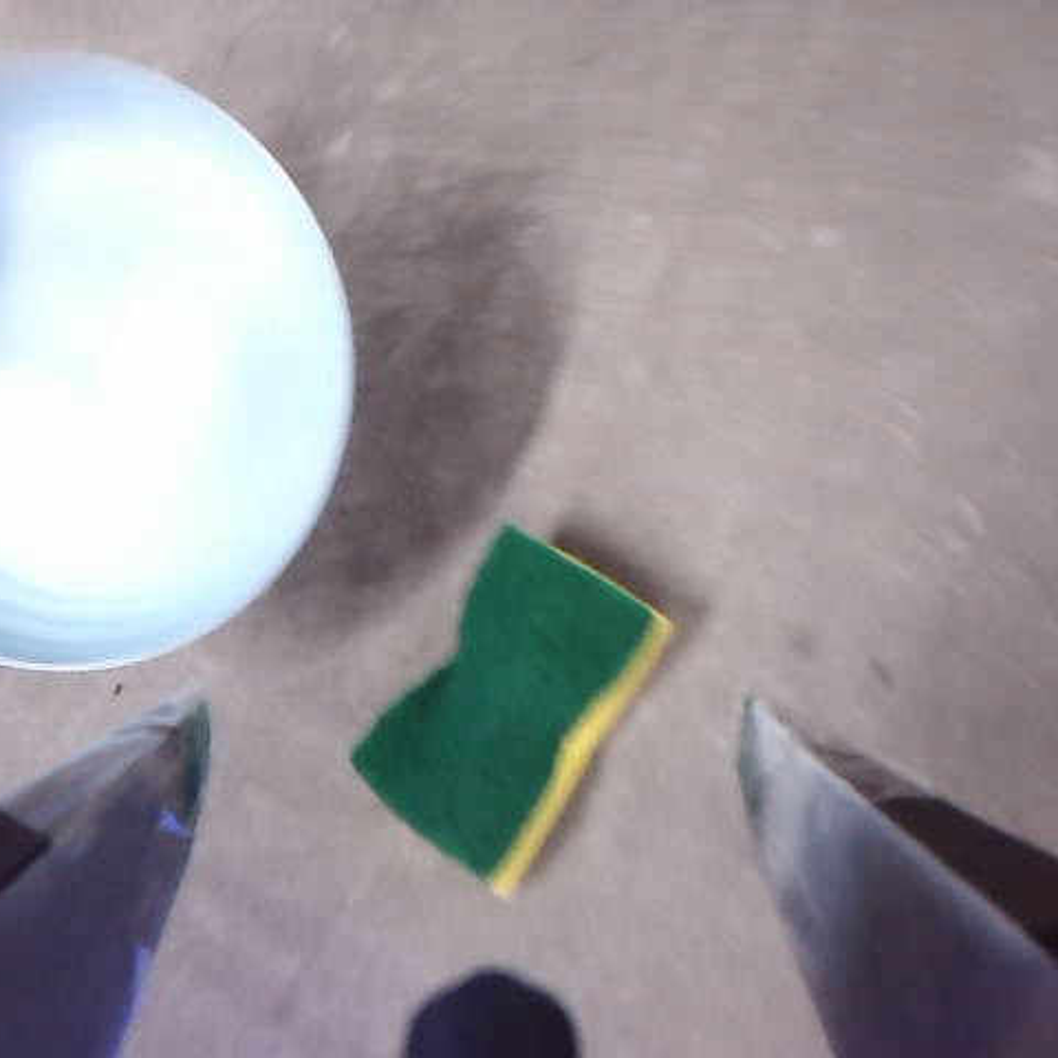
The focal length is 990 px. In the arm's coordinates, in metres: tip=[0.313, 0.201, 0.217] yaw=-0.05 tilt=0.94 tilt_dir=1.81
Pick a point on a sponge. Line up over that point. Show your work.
Sponge: pixel (512, 702)
Where the gripper would land: (706, 922)
Gap right in the image ≈ -0.048 m
Gap up in the image ≈ 0.063 m
Image right, in the arm's axes = (cos(yaw), sin(yaw)) = (cos(-0.05), sin(-0.05)) = (0.999, -0.050)
Image up, in the arm's axes = (-sin(yaw), cos(yaw)) = (0.050, 0.999)
Move = gap right · image right + gap up · image up = -0.048 · (0.999, -0.050) + 0.063 · (0.050, 0.999) = (-0.045, 0.065) m
Goal = tip + move = (0.313, 0.201) + (-0.045, 0.065) = (0.268, 0.266) m
Length of the move = √((-0.045)² + 0.065²) = 0.079 m
Lined up before the move (within 0.02 m)? 0.079 ≥ 0.02, so no
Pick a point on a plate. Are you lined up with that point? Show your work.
Plate: pixel (87, 364)
Where the gripper would land: (706, 922)
Gap right in the image ≈ -0.160 m
Gap up in the image ≈ 0.157 m
Image right, in the arm's axes = (cos(yaw), sin(yaw)) = (cos(-0.05), sin(-0.05)) = (0.999, -0.050)
Image up, in the arm's axes = (-sin(yaw), cos(yaw)) = (0.050, 0.999)
Move = gap right · image right + gap up · image up = -0.160 · (0.999, -0.050) + 0.157 · (0.050, 0.999) = (-0.152, 0.165) m
Goal = tip + move = (0.313, 0.201) + (-0.152, 0.165) = (0.161, 0.366) m
Length of the move = √((-0.152)² + 0.165²) = 0.224 m
Lined up (within 0.02 m)? 0.224 ≥ 0.02, so no
